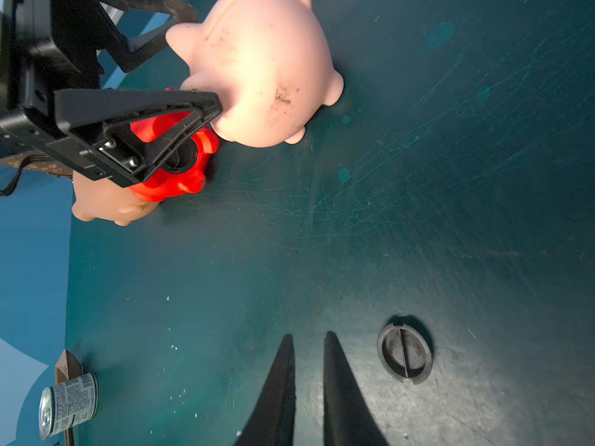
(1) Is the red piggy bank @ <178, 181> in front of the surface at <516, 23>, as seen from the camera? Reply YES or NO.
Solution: NO.
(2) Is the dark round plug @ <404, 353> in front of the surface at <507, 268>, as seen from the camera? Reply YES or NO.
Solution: NO.
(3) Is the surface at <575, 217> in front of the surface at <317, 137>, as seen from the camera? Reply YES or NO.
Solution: YES.
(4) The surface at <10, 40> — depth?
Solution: 136 millimetres.
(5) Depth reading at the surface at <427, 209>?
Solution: 176 millimetres.
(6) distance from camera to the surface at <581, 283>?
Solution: 131 millimetres.
